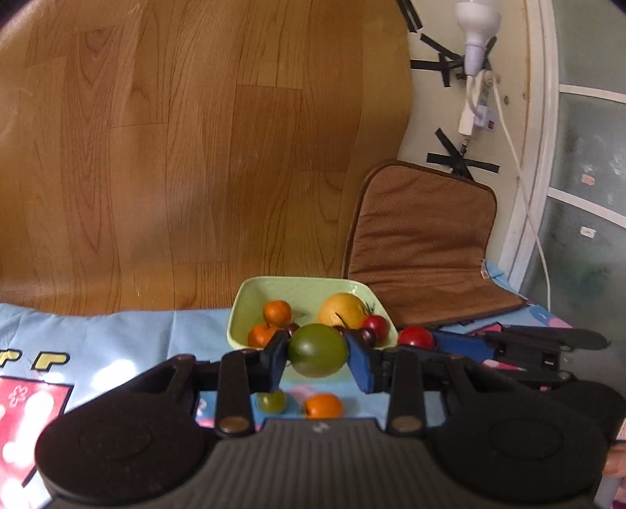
How far from the camera would you say the spot at pixel (119, 158) is?
Answer: approx. 0.305 meters
Please tell me the depth of the spot at pixel (301, 114) as seen from the camera.
Answer: approx. 0.355 meters
For the log: distance between the spot at pixel (566, 216) and the spot at pixel (119, 158)?
Answer: approx. 0.877 meters
Give the depth of the spot at pixel (340, 354) relative to the camera.
Answer: approx. 0.136 meters
What is the distance between the camera and the spot at pixel (311, 407)?
Answer: approx. 0.229 meters
